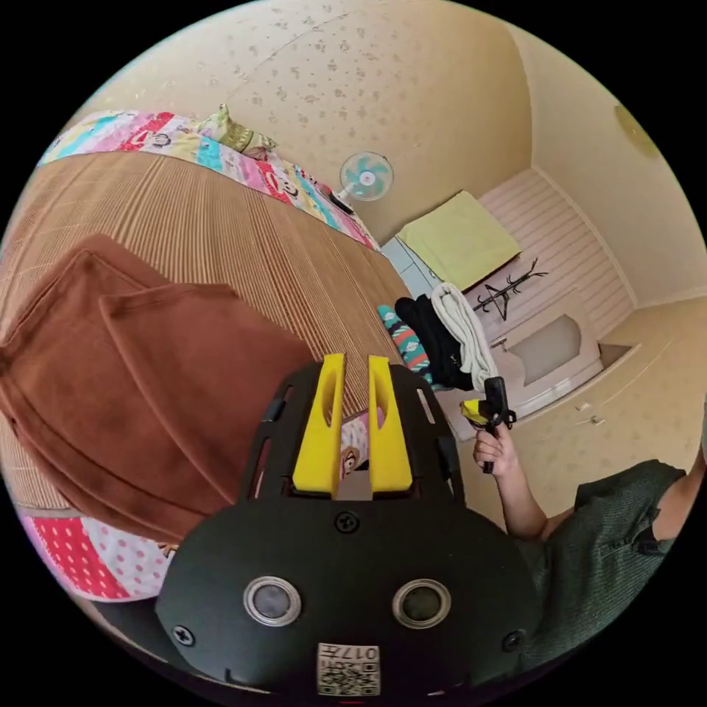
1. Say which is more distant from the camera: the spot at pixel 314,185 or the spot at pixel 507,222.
spot at pixel 507,222
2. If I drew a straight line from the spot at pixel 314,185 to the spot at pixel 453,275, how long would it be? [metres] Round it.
1.8
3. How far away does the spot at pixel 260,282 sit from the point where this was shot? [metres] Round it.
0.5
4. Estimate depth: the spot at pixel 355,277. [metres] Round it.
0.9
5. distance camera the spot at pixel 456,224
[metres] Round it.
2.1
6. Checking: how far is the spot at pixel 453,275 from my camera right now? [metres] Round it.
2.2
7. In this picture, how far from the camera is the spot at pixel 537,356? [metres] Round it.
2.0
